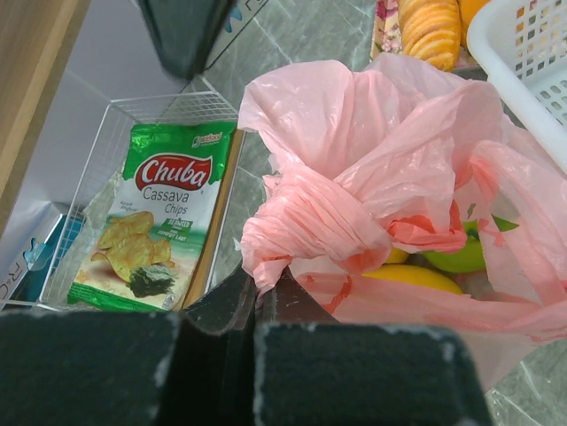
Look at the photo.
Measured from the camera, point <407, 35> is 38.1 centimeters away.
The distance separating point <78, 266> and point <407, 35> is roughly 56.9 centimeters.
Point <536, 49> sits 31.5 centimeters from the camera.
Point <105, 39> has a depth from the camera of 49.1 centimeters.
